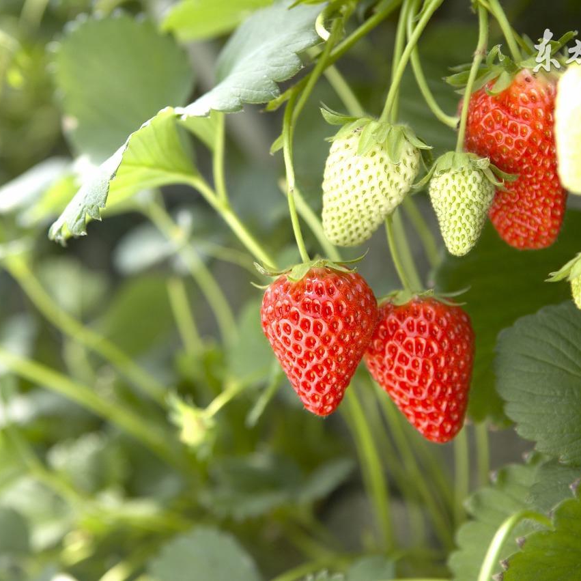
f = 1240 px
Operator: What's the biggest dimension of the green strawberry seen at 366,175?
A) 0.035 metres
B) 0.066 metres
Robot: A
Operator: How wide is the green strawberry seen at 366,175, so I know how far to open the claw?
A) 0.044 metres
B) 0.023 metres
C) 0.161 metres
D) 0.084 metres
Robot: B
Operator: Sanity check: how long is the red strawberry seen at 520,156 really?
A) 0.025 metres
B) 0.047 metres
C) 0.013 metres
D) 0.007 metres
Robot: B
